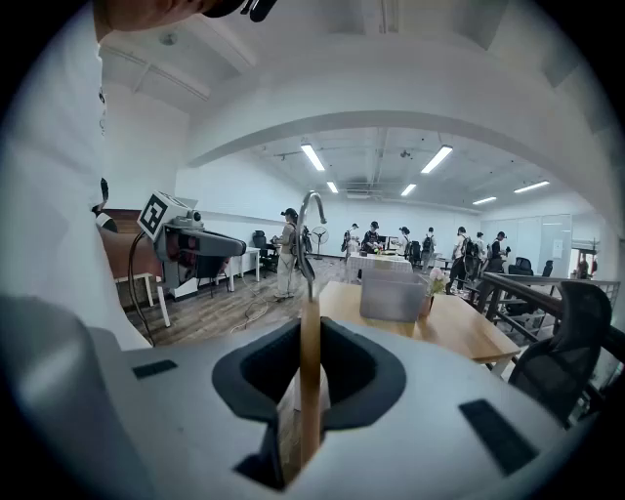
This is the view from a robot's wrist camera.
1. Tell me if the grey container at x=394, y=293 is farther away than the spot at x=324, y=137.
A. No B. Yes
A
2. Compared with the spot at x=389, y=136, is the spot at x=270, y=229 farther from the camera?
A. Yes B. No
A
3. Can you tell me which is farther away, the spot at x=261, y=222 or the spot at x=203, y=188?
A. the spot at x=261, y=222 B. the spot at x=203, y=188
A
